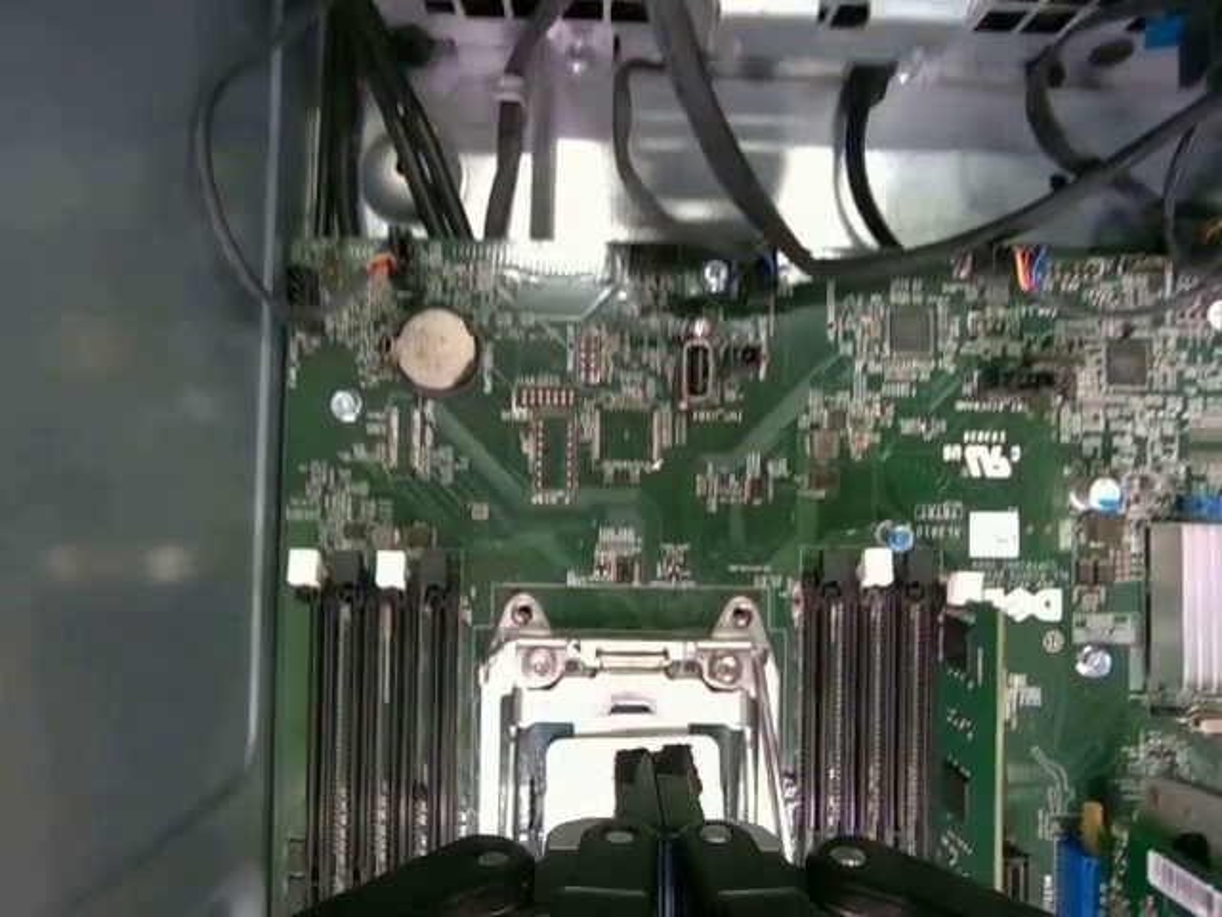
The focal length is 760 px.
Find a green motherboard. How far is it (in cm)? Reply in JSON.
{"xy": [881, 530], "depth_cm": 19.8}
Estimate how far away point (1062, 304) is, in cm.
20.0
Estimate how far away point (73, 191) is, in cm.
12.1
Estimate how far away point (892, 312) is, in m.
0.199
